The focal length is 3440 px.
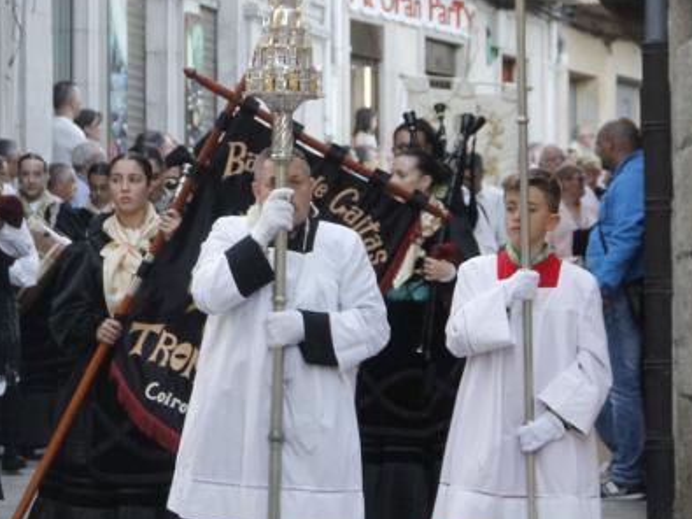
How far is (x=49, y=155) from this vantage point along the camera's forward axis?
27888mm

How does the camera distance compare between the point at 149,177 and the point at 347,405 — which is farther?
the point at 149,177

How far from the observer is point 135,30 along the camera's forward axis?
3151 centimetres

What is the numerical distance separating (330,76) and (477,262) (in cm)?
2577

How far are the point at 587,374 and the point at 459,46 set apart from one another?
30.9 meters

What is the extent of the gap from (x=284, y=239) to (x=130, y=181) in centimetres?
369

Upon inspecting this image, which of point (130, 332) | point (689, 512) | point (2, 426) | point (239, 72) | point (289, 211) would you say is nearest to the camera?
point (289, 211)

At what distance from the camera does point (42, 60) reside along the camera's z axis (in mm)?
27779

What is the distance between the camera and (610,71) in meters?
46.6

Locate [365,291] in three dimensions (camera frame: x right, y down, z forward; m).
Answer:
(0.06, 0.11, 11.19)

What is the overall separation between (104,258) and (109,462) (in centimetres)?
108

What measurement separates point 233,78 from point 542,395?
22458 millimetres

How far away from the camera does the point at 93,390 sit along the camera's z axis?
13679mm

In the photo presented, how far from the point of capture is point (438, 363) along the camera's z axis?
15.5 m

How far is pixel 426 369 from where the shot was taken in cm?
1546

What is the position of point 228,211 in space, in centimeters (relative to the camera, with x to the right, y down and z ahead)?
(-47, -19, 1384)

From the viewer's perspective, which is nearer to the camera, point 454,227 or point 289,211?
point 289,211

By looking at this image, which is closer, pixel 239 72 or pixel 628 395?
pixel 628 395

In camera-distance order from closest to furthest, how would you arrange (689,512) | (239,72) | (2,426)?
(689,512) < (2,426) < (239,72)

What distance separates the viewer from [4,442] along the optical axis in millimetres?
20180

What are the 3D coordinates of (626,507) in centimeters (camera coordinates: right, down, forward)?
(148, 131, 1822)

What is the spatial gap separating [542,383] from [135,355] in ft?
9.49

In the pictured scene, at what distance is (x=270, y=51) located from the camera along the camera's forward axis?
11558 mm
